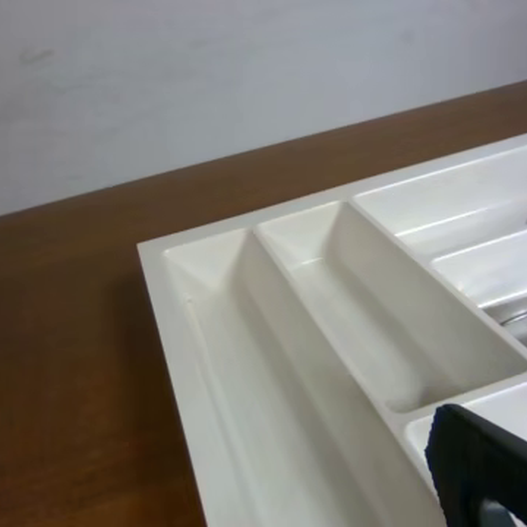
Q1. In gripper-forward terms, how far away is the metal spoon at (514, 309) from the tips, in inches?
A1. approximately 8 in

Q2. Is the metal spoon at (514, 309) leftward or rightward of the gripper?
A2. right

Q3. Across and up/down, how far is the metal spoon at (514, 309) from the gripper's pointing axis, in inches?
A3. 8 in to the right, 4 in down

